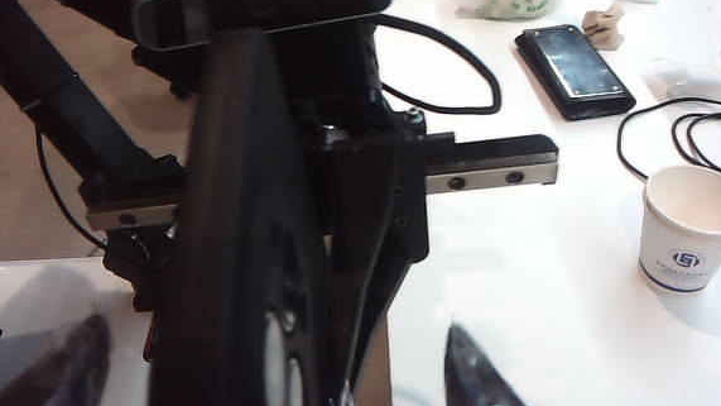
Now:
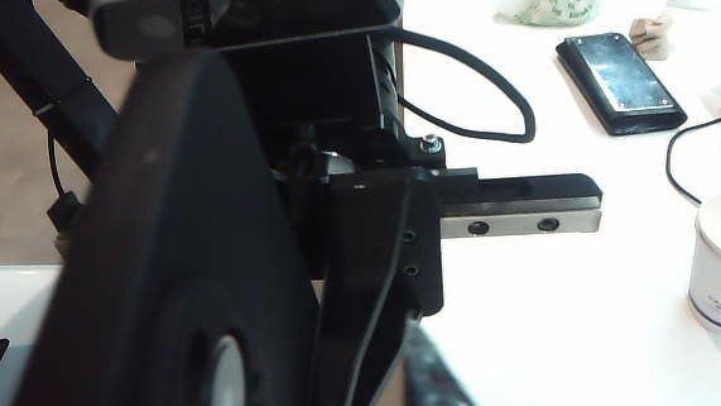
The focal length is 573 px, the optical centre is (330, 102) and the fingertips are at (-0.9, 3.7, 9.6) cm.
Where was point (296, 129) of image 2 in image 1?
[299, 106]
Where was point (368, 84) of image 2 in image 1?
[358, 65]
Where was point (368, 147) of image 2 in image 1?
[360, 118]
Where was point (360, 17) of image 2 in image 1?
[356, 6]
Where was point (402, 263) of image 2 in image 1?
[394, 215]
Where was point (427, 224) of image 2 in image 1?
[414, 181]
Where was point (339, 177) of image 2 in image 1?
[339, 142]
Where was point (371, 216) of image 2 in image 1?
[368, 174]
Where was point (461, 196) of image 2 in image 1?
[442, 157]
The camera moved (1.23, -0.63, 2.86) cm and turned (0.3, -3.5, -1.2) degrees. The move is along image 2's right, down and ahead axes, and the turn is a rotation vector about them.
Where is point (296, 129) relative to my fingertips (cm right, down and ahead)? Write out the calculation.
In image 1: (299, 106)
Lens distortion: small
Without the rotation = (299, 106) rotated by (-0.3, 3.5, 1.2) degrees = (334, 109)
Parallax in x = 334 - 296 = 38 px
Pixels from centre = 334 - 330 = 4 px
Depth = (focal length · move right - pixels from centre · move ahead) / parallax = (573 · 1.23 - 4 · 2.86) / 38 = (704.79 - 11.44) / 38 = 693.35 / 38 = 18.2 cm
Right of the camera = (x - centre x) · depth / focal length = (296 - 330) · 18.2 / 573 = -1.1 cm
Down from the camera = (y - centre y) · depth / focal length = (129 - 102) · 18.2 / 573 = 0.9 cm
From the fingertips = (right, down, depth) - fingertips = (-1.1, 0.9, 18.2) - (-0.9, 3.7, 9.6) = (-0.2, -2.8, 8.6) cm
Would the fingertips close on that exact spot? no
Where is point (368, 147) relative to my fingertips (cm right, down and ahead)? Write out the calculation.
In image 1: (360, 118)
Lens distortion: small
Without the rotation = (360, 118) rotated by (-0.3, 3.5, 1.2) degrees = (395, 122)
Parallax in x = 395 - 368 = 27 px
Pixels from centre = 395 - 330 = 65 px
Depth = (focal length · move right - pixels from centre · move ahead) / parallax = (573 · 1.23 - 65 · 2.86) / 27 = (704.79 - 185.9) / 27 = 518.89 / 27 = 19.2 cm
Right of the camera = (x - centre x) · depth / focal length = (368 - 330) · 19.2 / 573 = 1.3 cm
Down from the camera = (y - centre y) · depth / focal length = (147 - 102) · 19.2 / 573 = 1.5 cm
From the fingertips = (right, down, depth) - fingertips = (1.3, 1.5, 19.2) - (-0.9, 3.7, 9.6) = (2.2, -2.2, 9.6) cm
Would the fingertips close on that exact spot? no
